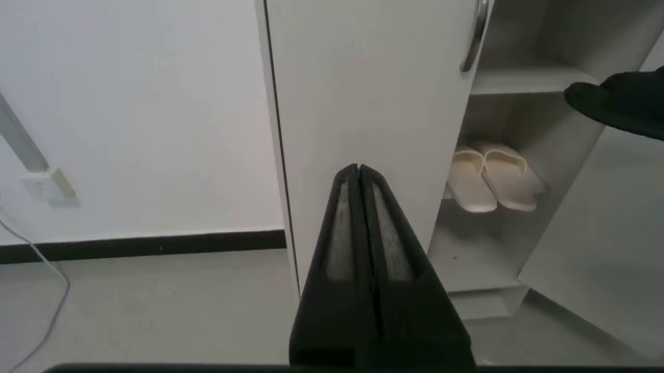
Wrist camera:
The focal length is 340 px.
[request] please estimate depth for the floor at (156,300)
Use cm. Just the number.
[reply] 77.3
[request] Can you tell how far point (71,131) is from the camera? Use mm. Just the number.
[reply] 641
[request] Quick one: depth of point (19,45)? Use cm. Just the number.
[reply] 54.5
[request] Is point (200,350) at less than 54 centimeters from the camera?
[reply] No.
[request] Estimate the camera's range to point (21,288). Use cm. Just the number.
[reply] 80.1
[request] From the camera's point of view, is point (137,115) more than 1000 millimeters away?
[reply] No.
